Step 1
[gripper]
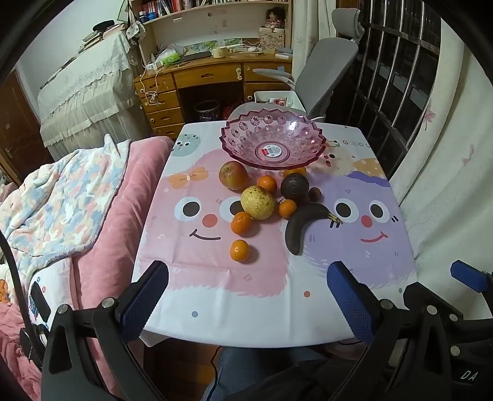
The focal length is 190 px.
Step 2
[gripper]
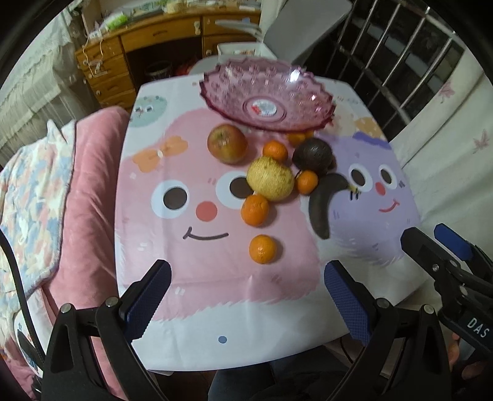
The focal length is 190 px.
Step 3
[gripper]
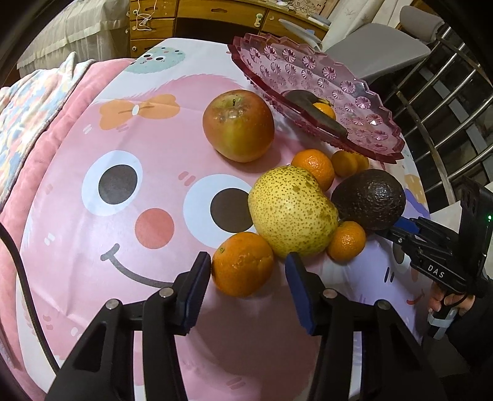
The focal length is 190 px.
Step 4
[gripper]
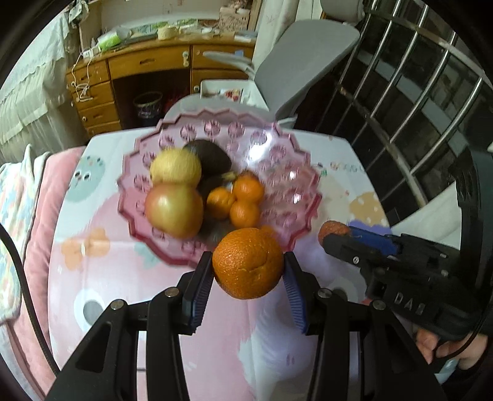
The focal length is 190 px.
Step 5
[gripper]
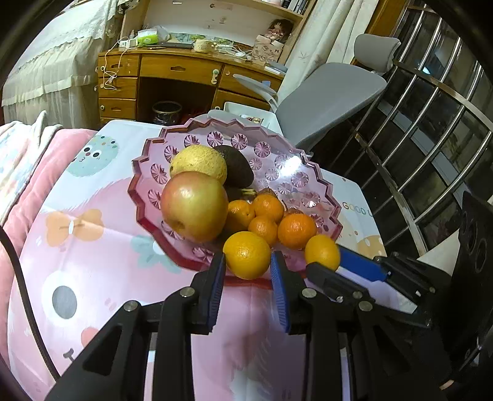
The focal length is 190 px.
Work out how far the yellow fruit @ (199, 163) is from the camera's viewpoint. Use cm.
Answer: 19.8
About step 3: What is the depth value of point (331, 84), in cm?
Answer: 26.8
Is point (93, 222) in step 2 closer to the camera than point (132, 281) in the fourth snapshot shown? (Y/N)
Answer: N
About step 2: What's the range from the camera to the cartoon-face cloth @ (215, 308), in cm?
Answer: 24.8
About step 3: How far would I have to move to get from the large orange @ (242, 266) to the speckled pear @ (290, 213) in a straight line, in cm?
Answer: 4.3
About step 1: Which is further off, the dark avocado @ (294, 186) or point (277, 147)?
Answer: point (277, 147)
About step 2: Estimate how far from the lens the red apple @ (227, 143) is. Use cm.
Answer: 27.9
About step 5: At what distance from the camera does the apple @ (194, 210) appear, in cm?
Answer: 14.7
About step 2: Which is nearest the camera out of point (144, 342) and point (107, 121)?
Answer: point (144, 342)
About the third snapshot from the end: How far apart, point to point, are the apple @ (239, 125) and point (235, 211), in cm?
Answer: 7.3
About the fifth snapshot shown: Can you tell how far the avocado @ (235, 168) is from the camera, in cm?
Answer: 26.4
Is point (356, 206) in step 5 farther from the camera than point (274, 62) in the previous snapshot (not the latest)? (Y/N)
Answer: N
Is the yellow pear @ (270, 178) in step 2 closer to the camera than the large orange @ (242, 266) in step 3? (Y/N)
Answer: N
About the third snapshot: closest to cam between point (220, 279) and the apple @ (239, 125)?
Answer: point (220, 279)
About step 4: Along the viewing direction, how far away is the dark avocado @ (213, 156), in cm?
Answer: 27.1
